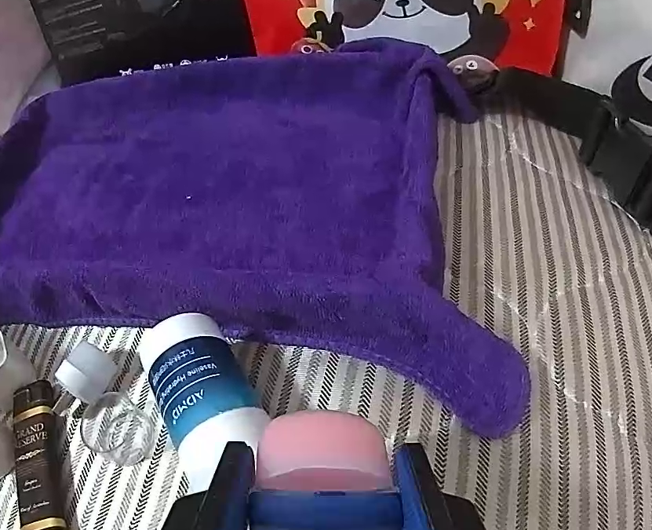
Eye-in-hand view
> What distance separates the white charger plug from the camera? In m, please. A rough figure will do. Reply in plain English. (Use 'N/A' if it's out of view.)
N/A
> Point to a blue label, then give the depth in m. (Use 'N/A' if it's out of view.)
(205, 405), 0.15m
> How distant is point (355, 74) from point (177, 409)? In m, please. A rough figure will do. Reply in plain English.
I get 0.25m.
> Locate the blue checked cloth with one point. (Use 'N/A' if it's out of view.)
N/A
